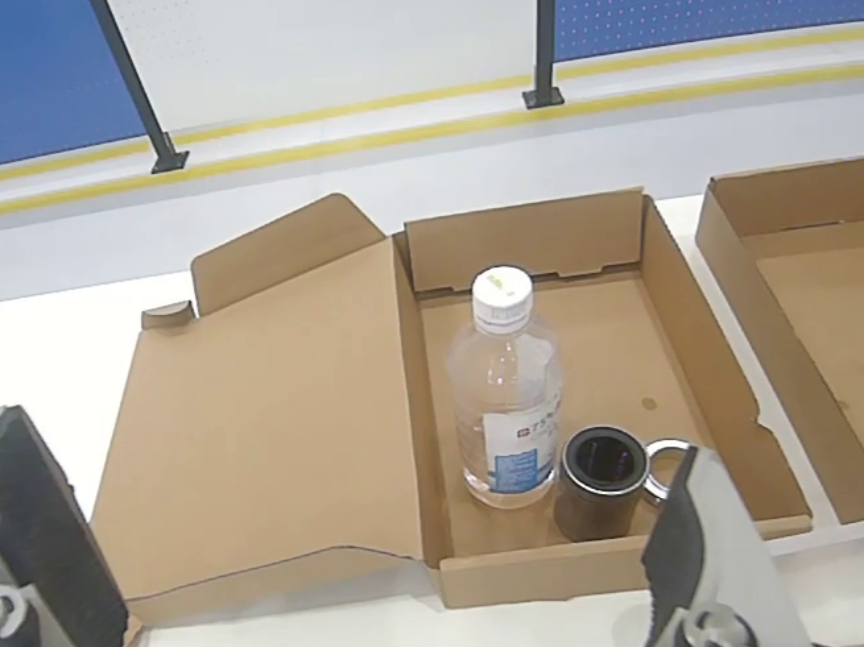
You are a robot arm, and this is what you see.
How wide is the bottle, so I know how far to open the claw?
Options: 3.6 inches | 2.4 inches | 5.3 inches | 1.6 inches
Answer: 2.4 inches
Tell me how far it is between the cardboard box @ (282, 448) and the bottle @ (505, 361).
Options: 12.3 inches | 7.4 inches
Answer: 7.4 inches
